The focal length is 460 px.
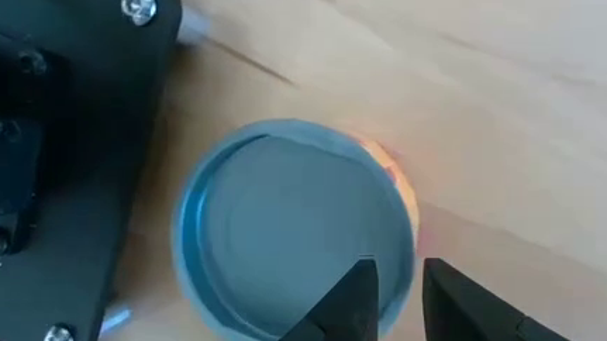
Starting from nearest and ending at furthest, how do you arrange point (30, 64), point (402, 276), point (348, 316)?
point (348, 316) → point (402, 276) → point (30, 64)

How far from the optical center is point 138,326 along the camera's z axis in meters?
0.180

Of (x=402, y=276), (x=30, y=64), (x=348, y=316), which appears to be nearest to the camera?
(x=348, y=316)

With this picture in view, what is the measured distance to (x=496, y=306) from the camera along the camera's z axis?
7.4cm

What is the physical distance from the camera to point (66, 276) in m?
0.151

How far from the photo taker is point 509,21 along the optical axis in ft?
0.431

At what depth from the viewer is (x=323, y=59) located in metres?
0.150

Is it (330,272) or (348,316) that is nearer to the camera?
(348,316)

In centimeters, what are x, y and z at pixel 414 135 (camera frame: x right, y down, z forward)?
(3.5, -1.1, 14.2)

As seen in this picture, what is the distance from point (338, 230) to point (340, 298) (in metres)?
0.049

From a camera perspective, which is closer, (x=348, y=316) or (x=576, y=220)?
(x=348, y=316)

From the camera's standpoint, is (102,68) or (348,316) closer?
(348,316)

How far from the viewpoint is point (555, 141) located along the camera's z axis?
0.422 ft

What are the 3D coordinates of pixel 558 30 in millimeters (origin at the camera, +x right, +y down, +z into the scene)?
(74, -41, 127)

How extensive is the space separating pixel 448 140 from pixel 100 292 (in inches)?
4.73

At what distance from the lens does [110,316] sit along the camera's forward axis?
182 mm

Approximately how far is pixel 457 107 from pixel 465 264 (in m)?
0.049

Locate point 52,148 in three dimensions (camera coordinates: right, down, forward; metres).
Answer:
(-0.071, -0.006, 0.138)

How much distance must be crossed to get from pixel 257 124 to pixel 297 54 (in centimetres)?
3.6

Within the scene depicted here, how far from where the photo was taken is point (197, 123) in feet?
0.544

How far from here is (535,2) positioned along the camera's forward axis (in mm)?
129

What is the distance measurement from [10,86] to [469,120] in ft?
0.438

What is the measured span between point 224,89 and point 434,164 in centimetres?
7.5
